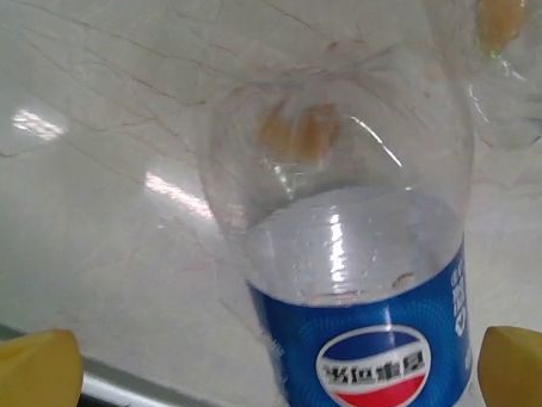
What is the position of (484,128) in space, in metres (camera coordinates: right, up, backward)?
(0.067, 0.024, -0.146)

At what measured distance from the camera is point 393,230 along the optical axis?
99 millimetres

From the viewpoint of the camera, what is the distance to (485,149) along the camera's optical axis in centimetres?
14.9

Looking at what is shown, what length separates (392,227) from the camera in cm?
9.9

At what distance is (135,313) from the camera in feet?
0.530

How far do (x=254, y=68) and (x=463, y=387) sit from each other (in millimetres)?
101

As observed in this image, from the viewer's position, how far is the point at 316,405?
0.379 ft

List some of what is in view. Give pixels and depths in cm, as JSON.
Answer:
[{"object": "blue-labelled bottle", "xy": [371, 367], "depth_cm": 10.6}]

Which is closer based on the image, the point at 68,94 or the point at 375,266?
the point at 375,266

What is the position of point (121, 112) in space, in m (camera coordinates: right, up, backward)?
(-0.043, 0.026, -0.133)

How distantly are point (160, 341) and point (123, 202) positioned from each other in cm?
5.4

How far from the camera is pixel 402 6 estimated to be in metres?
0.130

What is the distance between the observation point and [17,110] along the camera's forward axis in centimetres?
12.9

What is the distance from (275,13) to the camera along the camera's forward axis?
128mm

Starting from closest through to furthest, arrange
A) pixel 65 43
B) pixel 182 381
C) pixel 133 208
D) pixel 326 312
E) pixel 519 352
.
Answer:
1. pixel 519 352
2. pixel 326 312
3. pixel 65 43
4. pixel 133 208
5. pixel 182 381

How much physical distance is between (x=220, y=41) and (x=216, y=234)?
60 millimetres

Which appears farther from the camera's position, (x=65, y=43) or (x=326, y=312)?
(x=65, y=43)
